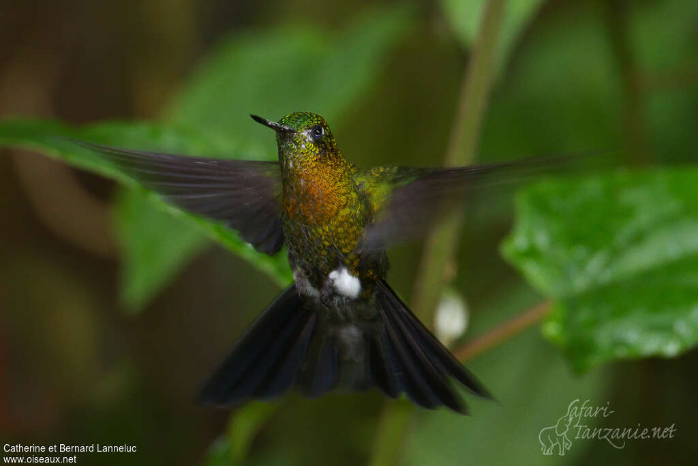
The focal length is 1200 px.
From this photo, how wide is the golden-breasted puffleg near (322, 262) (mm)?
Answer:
130mm.
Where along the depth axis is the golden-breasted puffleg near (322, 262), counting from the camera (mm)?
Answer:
336mm.
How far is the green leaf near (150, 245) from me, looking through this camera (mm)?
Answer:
473mm.
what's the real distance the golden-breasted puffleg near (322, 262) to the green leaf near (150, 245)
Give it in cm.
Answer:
15.4cm.
